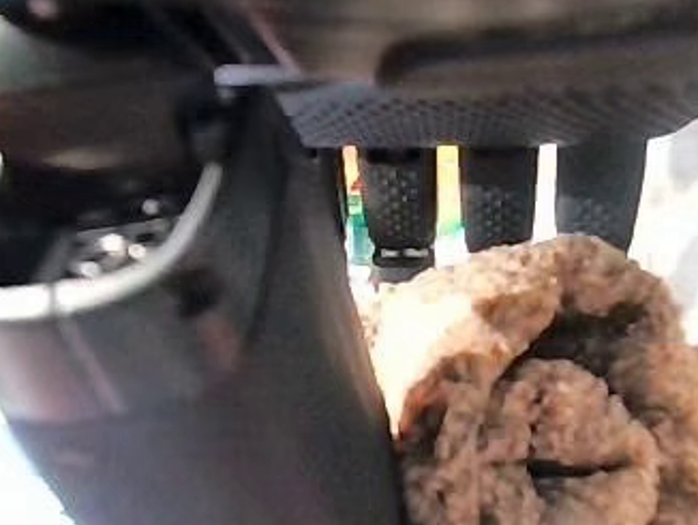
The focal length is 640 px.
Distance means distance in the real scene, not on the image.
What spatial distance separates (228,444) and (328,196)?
2.7cm

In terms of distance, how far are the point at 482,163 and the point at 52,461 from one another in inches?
3.36

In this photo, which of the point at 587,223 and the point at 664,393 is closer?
the point at 664,393

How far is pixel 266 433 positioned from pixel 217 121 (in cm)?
2.9

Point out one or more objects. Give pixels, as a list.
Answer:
- cloth [609,498]

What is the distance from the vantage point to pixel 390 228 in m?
0.130

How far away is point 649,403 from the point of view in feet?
0.216

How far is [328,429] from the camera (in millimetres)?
68

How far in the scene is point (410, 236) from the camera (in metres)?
0.136

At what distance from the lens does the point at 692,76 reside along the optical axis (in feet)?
0.191

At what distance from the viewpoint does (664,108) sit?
0.230 feet

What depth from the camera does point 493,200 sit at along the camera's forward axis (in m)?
0.124

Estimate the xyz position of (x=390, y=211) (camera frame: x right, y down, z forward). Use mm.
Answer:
(8, -10, 128)

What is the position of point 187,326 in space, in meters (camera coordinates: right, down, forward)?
(-0.013, 0.005, 0.056)

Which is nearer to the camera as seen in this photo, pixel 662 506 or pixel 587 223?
pixel 662 506

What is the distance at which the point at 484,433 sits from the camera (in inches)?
2.67
